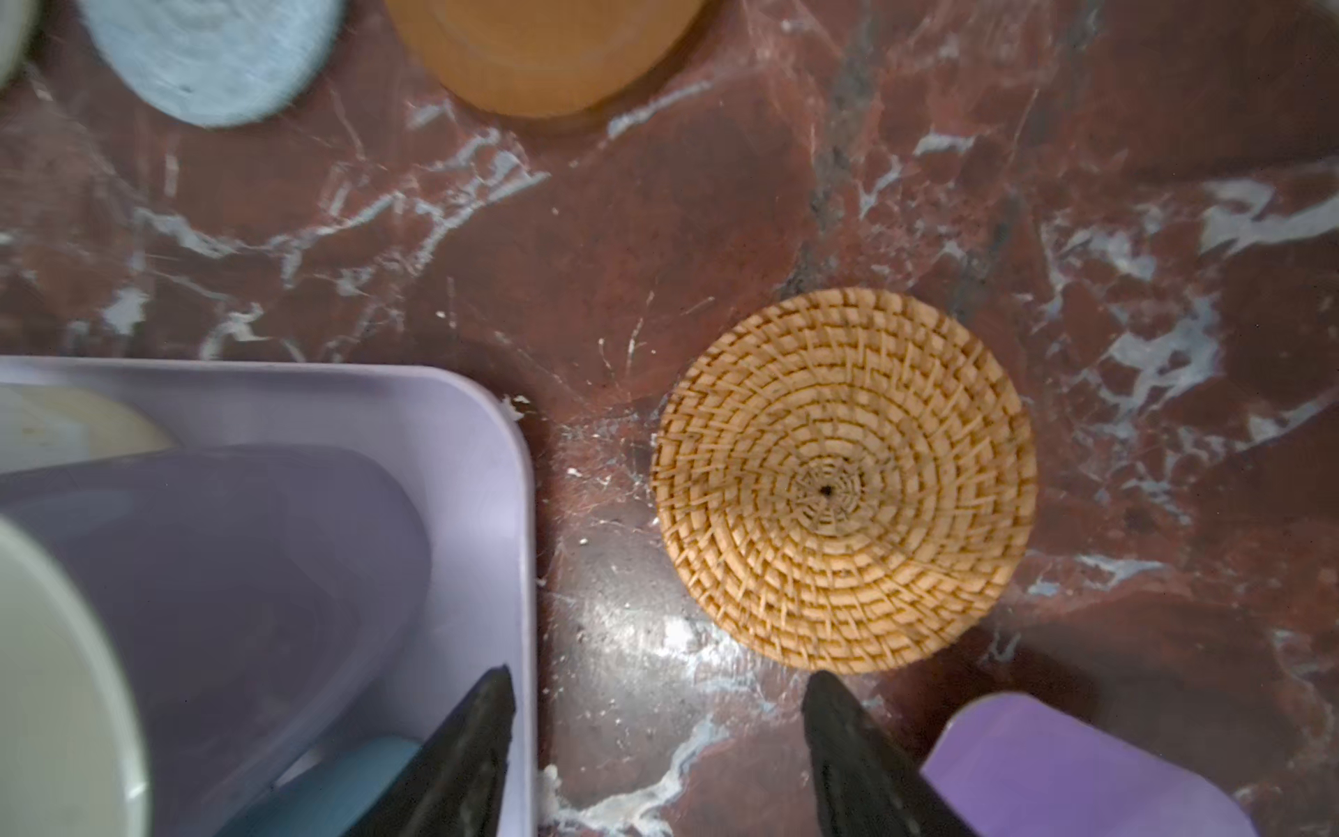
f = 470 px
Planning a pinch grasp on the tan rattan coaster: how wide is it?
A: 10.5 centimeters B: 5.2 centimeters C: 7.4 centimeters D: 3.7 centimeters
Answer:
A
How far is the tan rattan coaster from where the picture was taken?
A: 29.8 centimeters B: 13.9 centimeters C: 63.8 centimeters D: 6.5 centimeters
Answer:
B
